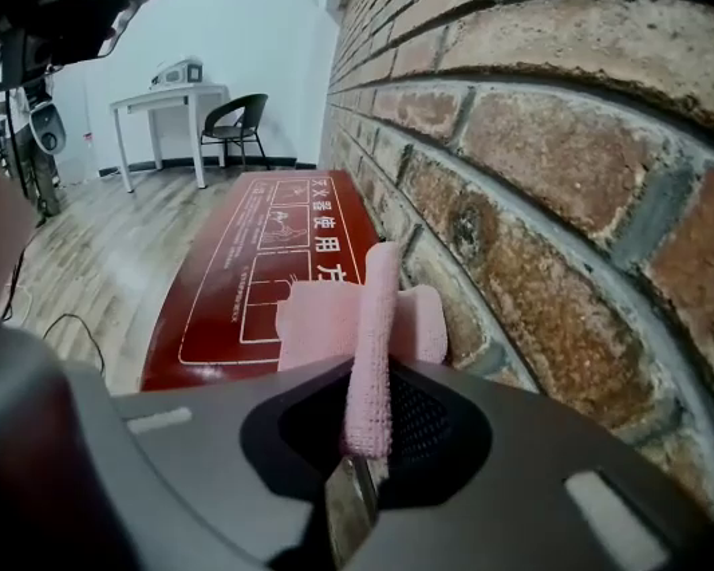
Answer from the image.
### I'm checking: the spot at (280,146) further than 90 centimetres from the camera? Reply YES or NO.
YES

### I'm checking: the cloth at (374,325) further than 10 centimetres from the camera? Reply YES or NO.
NO

### I'm checking: the box at (260,271) further than 6.9 centimetres from the camera? Reply YES or NO.
YES

### I'm checking: the spot at (484,199) further than 4 centimetres from the camera? Reply YES or NO.
YES

### I'm checking: the spot at (292,103) further than 300 centimetres from the camera? Reply YES or NO.
NO

